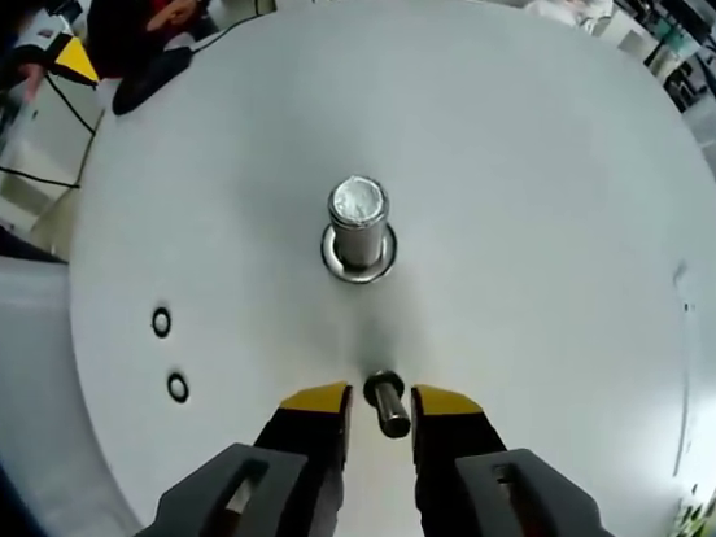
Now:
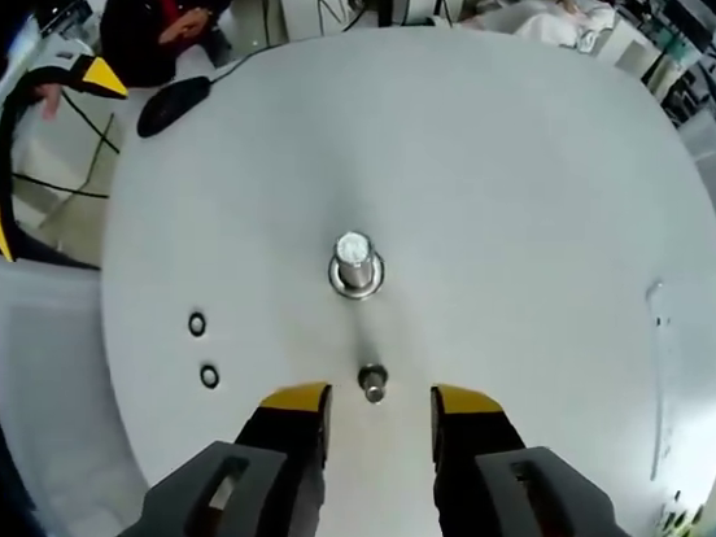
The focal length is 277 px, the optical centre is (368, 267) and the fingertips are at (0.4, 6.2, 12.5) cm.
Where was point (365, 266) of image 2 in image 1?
[372, 235]
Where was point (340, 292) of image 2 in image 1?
[339, 276]
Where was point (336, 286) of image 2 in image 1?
[333, 268]
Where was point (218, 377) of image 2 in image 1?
[187, 389]
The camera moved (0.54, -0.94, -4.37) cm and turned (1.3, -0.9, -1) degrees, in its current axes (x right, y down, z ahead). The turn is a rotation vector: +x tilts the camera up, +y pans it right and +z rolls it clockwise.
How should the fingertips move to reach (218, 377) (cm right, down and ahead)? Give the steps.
Same point in image 1: (187, 389)
Lens distortion: too large to triangulate
Estimated depth ≈ 17.0 cm
Right of the camera ≈ -11.1 cm
Down from the camera ≈ 8.1 cm
From the fingertips = (right, down, depth) - fingertips = (-11.1, 8.1, 17.0) - (0.4, 6.2, 12.5) = (-11.5, 1.9, 4.5) cm
Between the fingers? no
